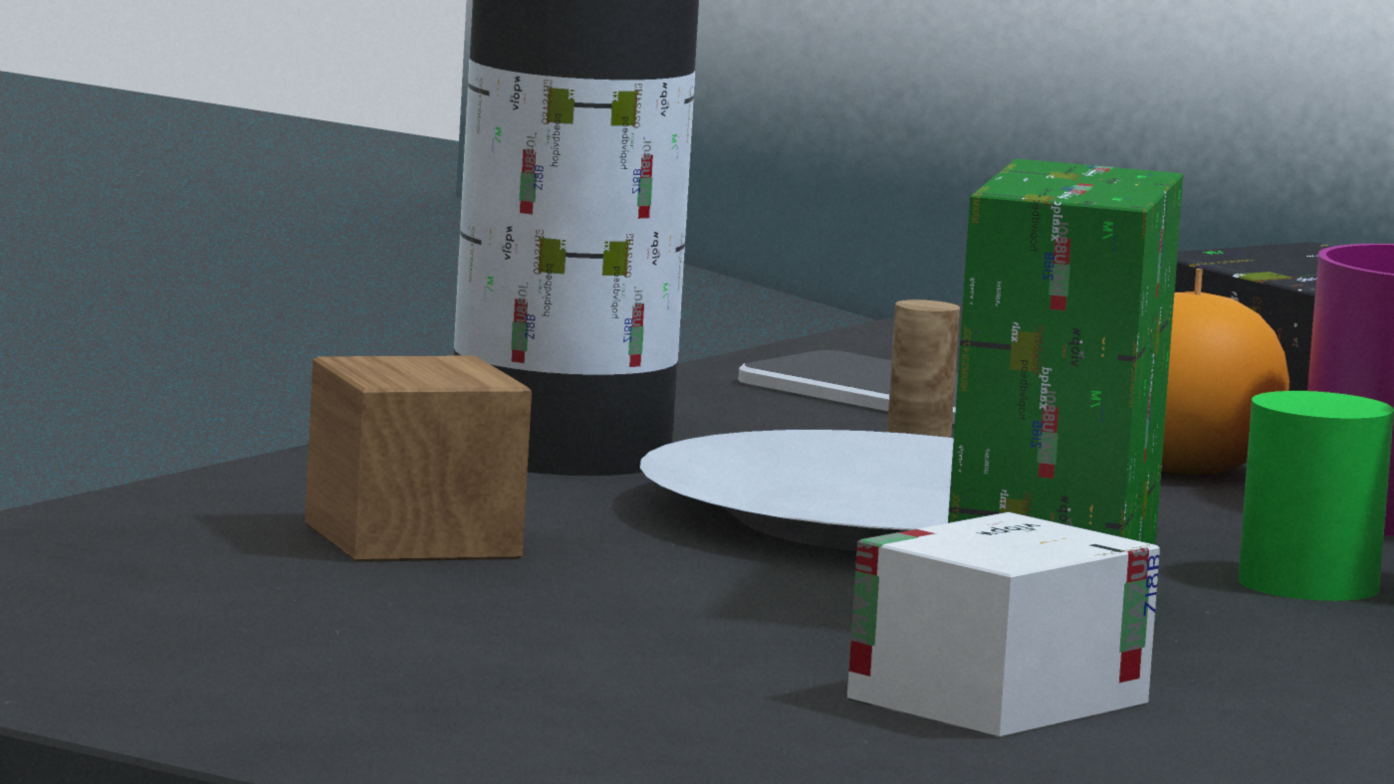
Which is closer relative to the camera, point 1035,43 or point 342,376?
point 342,376

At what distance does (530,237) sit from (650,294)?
0.053 m

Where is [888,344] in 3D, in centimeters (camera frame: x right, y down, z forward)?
(8.5, -2.1, 270.1)

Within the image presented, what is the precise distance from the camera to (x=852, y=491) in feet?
7.710

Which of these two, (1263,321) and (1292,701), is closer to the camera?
(1292,701)

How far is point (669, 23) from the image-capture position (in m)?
2.352

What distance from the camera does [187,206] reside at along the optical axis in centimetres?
729.3

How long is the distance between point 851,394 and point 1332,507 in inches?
14.53

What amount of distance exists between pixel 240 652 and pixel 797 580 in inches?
9.85

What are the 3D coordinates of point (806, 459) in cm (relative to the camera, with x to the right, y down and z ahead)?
(4.2, 2.6, 237.5)

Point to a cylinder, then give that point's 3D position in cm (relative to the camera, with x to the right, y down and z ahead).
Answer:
(1315, 495), at (22.4, 3.8, 221.8)

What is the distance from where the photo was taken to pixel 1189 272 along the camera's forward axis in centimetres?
257.4

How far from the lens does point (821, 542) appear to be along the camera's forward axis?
2.262 m

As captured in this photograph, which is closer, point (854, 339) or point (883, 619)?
point (883, 619)

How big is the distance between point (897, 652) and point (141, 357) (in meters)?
4.340

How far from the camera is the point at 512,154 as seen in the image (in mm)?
2354

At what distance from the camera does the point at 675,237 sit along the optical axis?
2.379m

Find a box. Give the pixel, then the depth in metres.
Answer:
(1003, 623), 1.978 metres

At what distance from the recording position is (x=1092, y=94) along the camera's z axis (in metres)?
6.454
